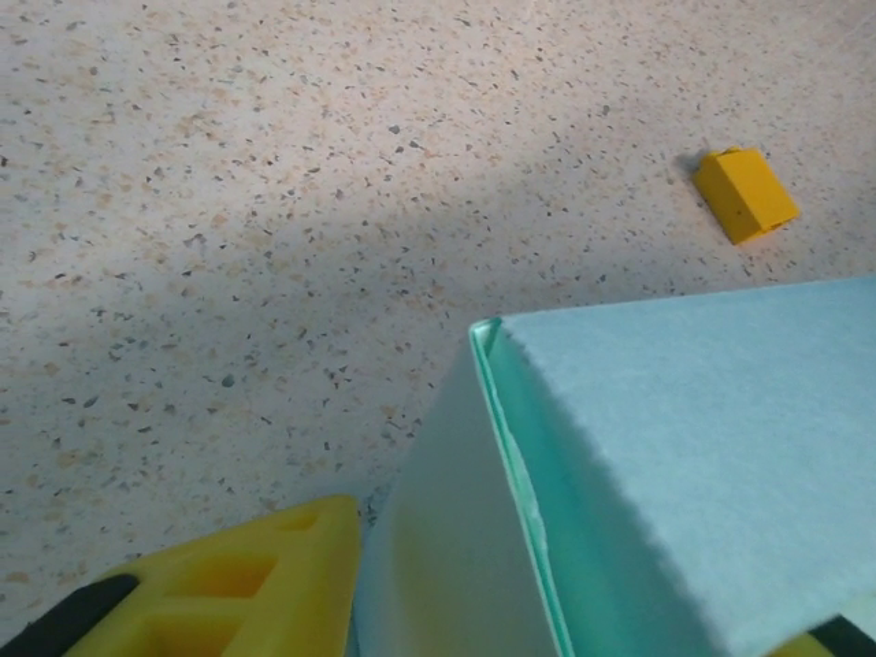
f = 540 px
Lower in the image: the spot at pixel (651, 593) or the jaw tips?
The spot at pixel (651, 593) is lower in the image.
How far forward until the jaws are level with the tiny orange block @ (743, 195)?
Along the gripper's pointing direction, the tiny orange block @ (743, 195) lies ahead of the fingertips by 16.7 centimeters.
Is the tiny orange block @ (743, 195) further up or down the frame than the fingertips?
The tiny orange block @ (743, 195) is further up in the frame.
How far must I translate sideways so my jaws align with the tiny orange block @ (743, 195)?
Compared with the fingertips, the tiny orange block @ (743, 195) sits off to the side by 13.0 centimeters to the right.
